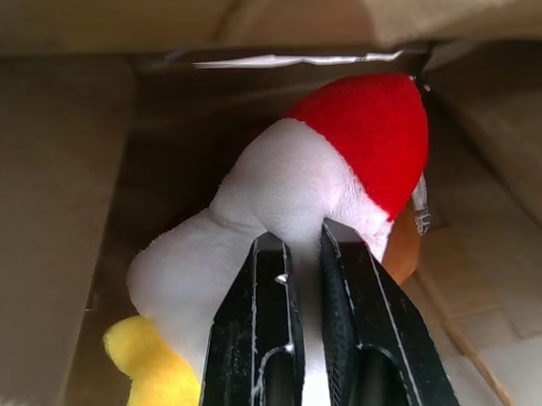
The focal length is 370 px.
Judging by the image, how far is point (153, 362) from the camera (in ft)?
0.335

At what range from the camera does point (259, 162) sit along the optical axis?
0.104 metres

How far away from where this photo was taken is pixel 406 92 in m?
0.116

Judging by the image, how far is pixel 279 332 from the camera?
0.209 feet

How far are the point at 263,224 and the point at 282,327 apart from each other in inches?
1.45

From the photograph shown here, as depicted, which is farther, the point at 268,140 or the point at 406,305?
the point at 268,140

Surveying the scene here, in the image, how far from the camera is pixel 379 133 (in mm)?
107

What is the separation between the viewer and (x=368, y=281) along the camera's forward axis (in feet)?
0.234

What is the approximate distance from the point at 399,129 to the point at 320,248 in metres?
0.046

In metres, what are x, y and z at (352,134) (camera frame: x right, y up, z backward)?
(0.023, 0.020, -0.106)

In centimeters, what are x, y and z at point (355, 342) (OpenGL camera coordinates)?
(1.4, -2.3, -6.2)

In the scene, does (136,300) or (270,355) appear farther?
(136,300)

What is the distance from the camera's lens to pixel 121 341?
107 millimetres

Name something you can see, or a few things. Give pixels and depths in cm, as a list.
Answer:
- white plush toy [278,191]: 9.6 cm

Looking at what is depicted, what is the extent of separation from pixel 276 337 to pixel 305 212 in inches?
1.48

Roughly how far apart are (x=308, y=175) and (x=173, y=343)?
5.9cm

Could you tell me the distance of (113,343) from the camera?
0.107 m

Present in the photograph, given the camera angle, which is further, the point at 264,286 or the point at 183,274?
the point at 183,274
